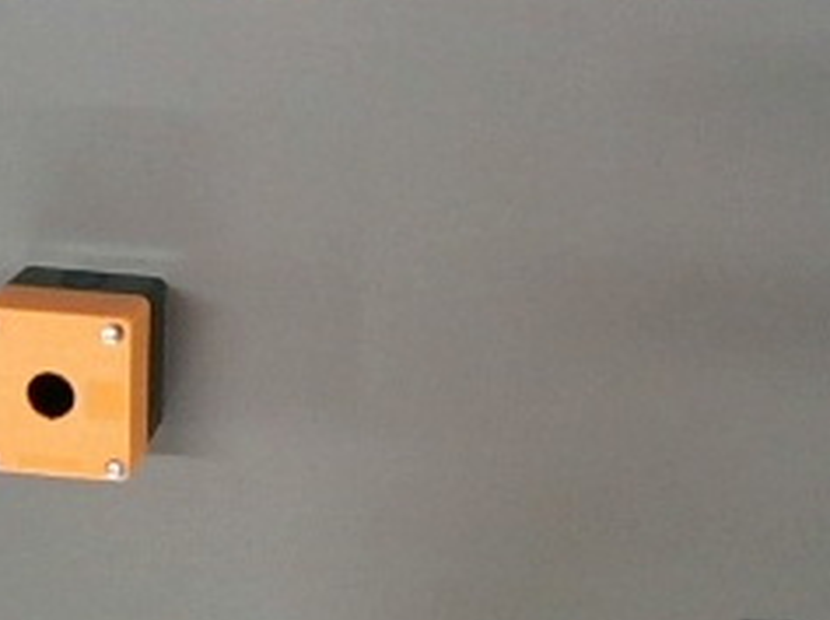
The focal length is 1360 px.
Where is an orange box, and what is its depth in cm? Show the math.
Position in the image: (68, 345)
Endpoints: (64, 474), (71, 271)
Size in the image = √((71 - 64)² + (474 - 271)²) = 203 px
True size ≈ 9.3 cm
Distance from the camera = focal length · true size / size in the image = 1360 · 9.3 / 203 = 62.3 cm
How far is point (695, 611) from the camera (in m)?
0.67
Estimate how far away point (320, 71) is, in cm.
61.9
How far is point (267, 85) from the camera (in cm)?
62.2
